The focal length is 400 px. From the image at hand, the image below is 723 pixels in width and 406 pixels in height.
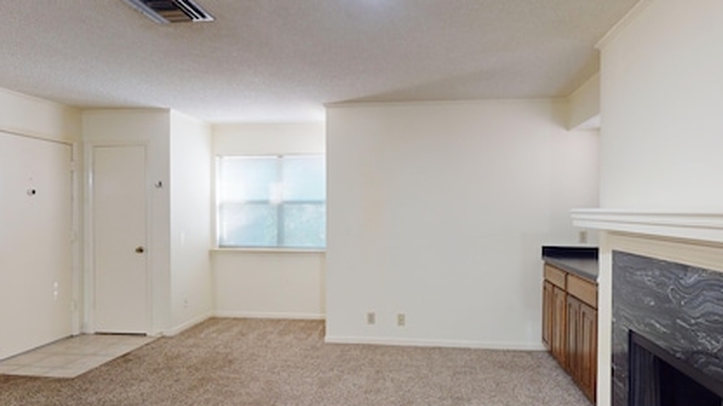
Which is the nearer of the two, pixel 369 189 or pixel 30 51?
pixel 30 51

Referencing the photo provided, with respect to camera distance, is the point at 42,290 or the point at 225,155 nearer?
the point at 42,290

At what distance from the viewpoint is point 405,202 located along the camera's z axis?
4104mm

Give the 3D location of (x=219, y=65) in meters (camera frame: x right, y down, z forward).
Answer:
(-1.04, -1.03, 3.10)

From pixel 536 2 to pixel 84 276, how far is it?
5113 millimetres

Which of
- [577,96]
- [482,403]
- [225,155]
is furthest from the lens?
[225,155]

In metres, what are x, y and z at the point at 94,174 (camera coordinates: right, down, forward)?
(-2.95, -0.31, 4.68)

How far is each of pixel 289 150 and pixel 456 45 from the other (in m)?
3.00

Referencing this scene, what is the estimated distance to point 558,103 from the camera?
12.6 feet

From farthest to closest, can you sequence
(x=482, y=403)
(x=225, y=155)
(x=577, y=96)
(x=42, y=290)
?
(x=225, y=155), (x=42, y=290), (x=577, y=96), (x=482, y=403)

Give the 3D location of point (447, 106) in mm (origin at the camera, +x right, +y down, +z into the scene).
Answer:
(897, -975, 4046)

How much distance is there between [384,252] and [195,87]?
235cm

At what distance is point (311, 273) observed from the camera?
16.7 ft

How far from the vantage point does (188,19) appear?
237 cm

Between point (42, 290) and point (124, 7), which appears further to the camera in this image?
point (42, 290)

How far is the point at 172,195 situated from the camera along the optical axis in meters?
4.58

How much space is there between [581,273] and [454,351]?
154 cm

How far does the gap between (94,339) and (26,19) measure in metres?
3.35

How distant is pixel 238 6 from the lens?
221 centimetres

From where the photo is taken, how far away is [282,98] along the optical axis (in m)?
3.97

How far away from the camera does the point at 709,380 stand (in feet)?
4.75

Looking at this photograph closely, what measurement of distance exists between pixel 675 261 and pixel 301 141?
423cm

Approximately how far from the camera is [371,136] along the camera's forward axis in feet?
13.7
